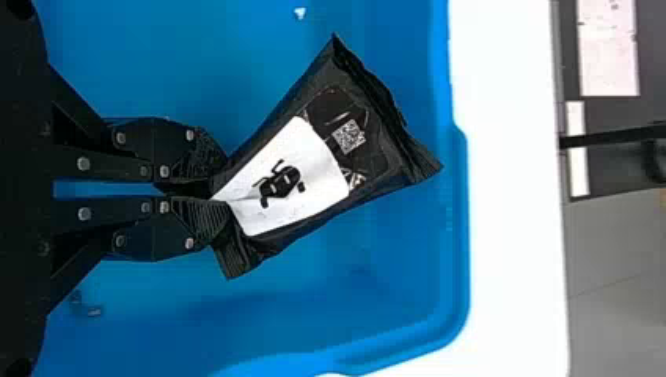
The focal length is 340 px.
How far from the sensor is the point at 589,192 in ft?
4.93

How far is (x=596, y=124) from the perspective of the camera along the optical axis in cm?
151.5

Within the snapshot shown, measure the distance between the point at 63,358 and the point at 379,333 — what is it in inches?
5.84

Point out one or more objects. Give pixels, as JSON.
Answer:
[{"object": "black packet", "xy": [376, 140]}]

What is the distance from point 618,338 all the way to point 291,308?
202.6cm

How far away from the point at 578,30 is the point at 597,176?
2.128 ft

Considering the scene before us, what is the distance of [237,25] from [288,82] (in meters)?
0.04

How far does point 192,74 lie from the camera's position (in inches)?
7.95

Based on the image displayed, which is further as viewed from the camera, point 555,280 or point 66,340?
point 555,280

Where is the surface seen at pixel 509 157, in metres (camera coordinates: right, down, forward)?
(0.153, -0.026, 0.301)

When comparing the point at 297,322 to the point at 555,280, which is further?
the point at 555,280

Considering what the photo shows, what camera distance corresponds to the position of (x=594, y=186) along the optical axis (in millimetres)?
1515

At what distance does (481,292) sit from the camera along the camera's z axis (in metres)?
0.29

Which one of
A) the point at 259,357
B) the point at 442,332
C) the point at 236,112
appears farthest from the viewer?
the point at 236,112

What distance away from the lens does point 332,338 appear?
17.6 centimetres

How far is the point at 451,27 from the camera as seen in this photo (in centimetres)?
27.7

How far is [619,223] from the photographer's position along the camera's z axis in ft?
5.19

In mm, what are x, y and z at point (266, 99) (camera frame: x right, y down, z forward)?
(-46, -56, 218)
